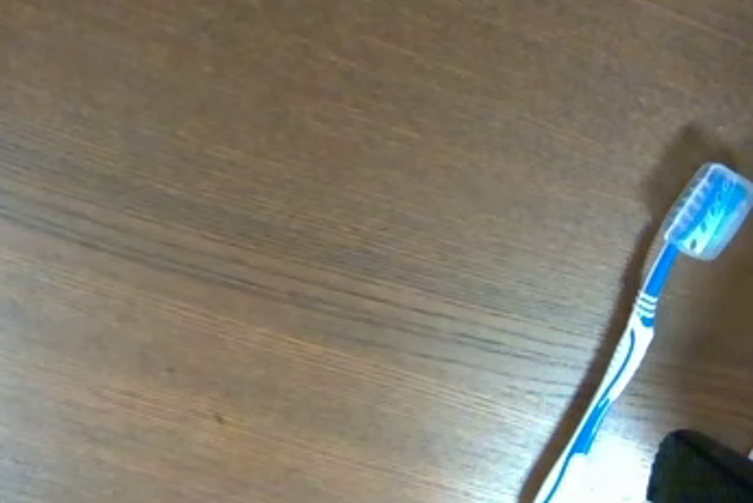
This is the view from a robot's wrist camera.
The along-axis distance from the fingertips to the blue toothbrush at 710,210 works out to 18.1 cm.
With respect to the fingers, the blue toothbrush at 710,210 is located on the right.
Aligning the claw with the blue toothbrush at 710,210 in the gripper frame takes 15.3 cm to the right and 4.5 cm down.
